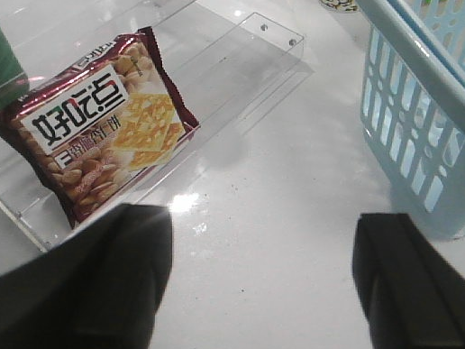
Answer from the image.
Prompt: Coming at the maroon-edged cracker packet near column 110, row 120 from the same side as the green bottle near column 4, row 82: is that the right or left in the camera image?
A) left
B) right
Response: A

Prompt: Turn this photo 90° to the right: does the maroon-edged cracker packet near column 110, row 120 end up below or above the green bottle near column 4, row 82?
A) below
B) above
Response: A

